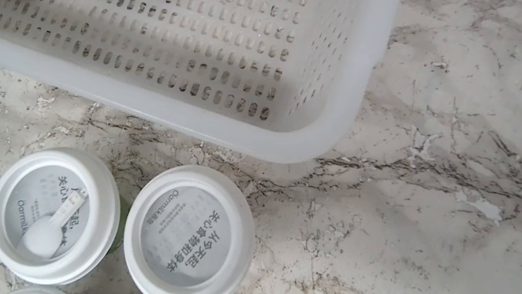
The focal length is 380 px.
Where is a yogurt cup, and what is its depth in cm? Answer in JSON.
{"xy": [189, 235], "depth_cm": 20.6}
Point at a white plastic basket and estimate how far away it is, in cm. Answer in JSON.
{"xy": [215, 20], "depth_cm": 30.8}
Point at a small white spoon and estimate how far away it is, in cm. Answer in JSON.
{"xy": [42, 239], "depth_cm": 20.7}
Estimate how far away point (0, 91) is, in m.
0.310
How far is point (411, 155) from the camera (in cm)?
27.6
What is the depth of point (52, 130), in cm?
29.9
